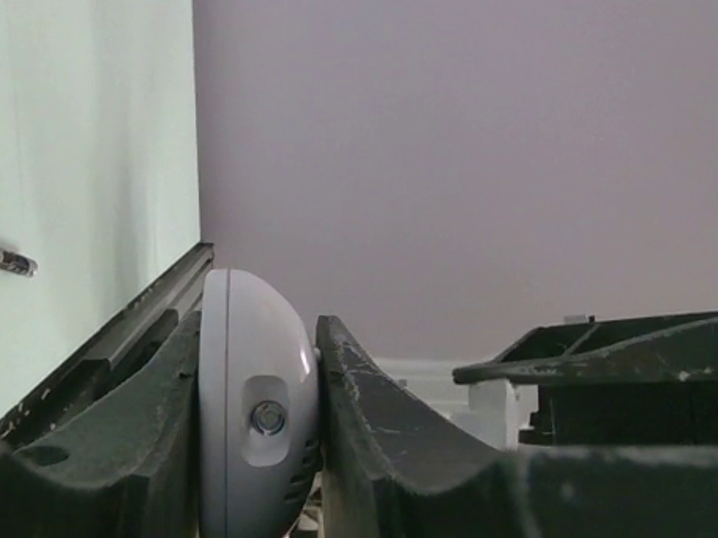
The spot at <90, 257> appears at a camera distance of 44.9 centimeters.
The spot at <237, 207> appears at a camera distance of 81.8 centimeters.
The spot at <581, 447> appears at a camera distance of 27.8 centimeters.
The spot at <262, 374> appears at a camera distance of 10.1 centimeters.
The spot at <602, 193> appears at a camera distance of 80.9 centimeters.
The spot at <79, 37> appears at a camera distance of 41.8 centimeters.
